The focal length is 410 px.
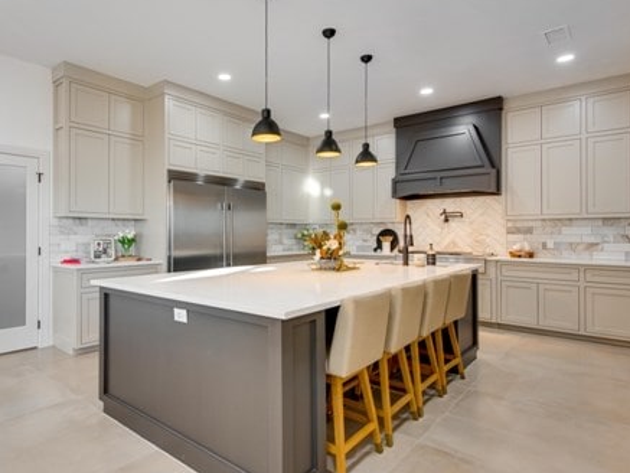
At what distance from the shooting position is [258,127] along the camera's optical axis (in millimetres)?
3080

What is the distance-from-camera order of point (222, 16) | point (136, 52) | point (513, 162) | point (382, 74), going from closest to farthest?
point (222, 16), point (136, 52), point (382, 74), point (513, 162)

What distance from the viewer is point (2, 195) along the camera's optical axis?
12.2 ft

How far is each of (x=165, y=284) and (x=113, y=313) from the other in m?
0.54

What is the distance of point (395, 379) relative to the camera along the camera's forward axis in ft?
11.1

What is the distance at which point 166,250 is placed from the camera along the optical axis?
444 centimetres

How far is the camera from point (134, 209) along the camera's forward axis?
4614 millimetres

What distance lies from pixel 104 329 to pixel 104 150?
247cm

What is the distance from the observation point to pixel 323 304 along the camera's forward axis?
1.90 meters

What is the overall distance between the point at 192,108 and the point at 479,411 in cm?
419

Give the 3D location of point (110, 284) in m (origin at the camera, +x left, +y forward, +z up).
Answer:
(1.33, 2.52, -0.31)

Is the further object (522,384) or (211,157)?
(211,157)

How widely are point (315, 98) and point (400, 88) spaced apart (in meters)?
1.04

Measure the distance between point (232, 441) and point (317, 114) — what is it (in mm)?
4935

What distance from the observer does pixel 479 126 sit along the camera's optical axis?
18.2 feet

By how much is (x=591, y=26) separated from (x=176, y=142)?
4.04m

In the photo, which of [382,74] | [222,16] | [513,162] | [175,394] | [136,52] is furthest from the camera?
[513,162]

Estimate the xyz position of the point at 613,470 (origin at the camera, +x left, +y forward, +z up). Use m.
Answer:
(-1.49, 2.31, -1.18)

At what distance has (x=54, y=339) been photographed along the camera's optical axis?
4105 mm

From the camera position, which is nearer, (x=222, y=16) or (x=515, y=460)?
(x=515, y=460)

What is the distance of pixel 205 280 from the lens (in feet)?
8.57

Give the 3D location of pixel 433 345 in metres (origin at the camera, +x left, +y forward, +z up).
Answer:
(-0.87, 3.27, -0.82)

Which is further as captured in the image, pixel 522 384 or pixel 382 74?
pixel 382 74
